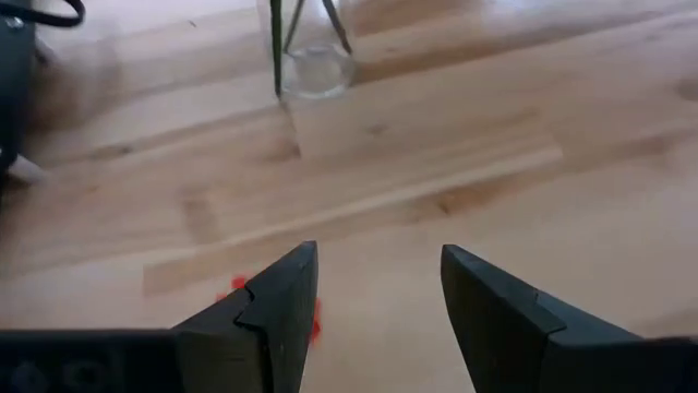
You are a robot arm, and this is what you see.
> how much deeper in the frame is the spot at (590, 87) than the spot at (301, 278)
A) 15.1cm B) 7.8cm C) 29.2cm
A) 15.1cm
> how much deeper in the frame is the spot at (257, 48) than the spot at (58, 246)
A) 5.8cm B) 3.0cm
A) 5.8cm
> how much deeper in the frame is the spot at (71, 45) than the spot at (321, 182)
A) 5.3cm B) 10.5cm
A) 5.3cm
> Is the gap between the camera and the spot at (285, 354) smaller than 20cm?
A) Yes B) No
A) Yes
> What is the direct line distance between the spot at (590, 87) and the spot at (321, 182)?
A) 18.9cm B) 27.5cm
A) 18.9cm
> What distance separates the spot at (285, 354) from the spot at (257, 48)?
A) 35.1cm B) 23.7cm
B) 23.7cm
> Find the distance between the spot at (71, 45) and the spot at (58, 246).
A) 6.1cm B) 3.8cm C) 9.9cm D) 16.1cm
D) 16.1cm
